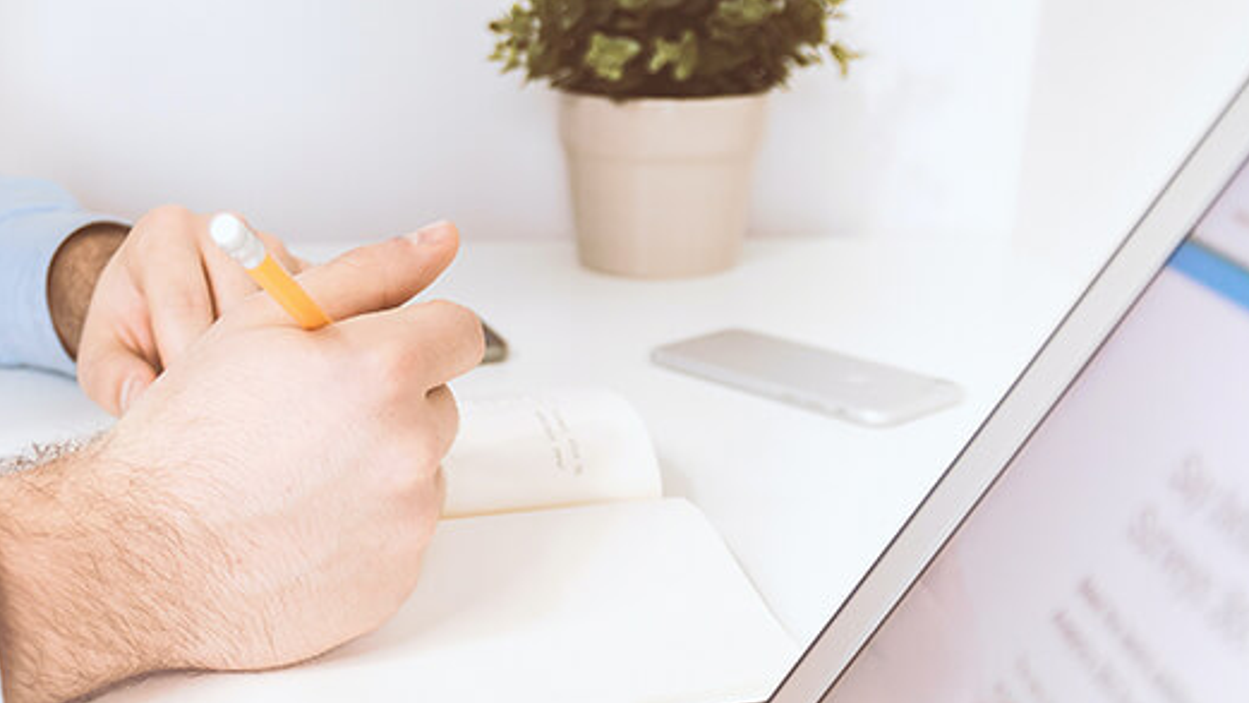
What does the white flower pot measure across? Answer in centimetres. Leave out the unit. 9.3
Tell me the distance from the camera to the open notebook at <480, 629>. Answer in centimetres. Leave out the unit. 50.6
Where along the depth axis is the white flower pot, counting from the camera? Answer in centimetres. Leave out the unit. 86.1
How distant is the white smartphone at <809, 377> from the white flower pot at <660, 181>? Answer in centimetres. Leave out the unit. 18.8
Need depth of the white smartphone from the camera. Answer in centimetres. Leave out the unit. 71.7
